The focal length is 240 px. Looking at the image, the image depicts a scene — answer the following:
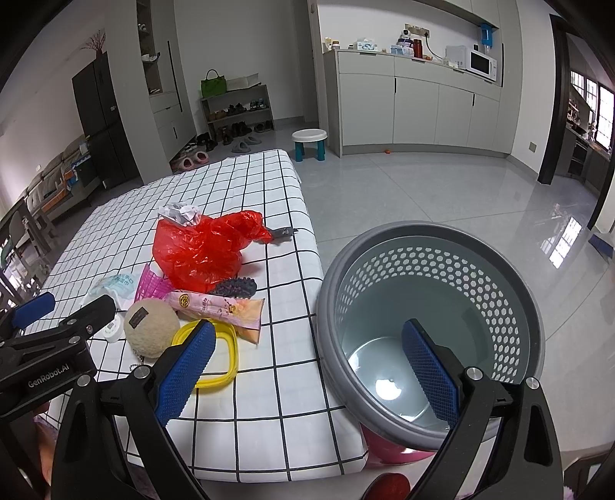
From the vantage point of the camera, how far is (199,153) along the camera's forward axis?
197.2 cm

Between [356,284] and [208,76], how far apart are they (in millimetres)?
3056

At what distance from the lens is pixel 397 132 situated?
1.538 meters

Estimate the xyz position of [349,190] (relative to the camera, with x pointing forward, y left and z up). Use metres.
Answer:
(1.286, -0.234, 0.406)

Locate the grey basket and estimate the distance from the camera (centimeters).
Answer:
(431, 307), 35.0 centimeters

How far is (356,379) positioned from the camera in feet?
0.514

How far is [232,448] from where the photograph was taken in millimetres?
138

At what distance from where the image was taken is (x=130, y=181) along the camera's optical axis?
2115mm

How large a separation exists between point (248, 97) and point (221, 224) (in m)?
2.925

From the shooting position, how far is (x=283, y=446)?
141 millimetres

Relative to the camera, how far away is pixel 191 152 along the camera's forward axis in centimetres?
213.3

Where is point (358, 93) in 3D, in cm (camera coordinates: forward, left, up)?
(128.7, -34.3, 115.6)

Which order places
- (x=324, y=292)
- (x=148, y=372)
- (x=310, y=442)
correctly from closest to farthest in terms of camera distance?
(x=148, y=372) < (x=310, y=442) < (x=324, y=292)

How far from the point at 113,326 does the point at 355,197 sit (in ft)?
3.976

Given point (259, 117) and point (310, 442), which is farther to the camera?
point (259, 117)

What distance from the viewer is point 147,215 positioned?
428 mm

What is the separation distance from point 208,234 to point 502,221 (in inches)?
57.34

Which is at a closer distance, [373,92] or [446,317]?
[446,317]
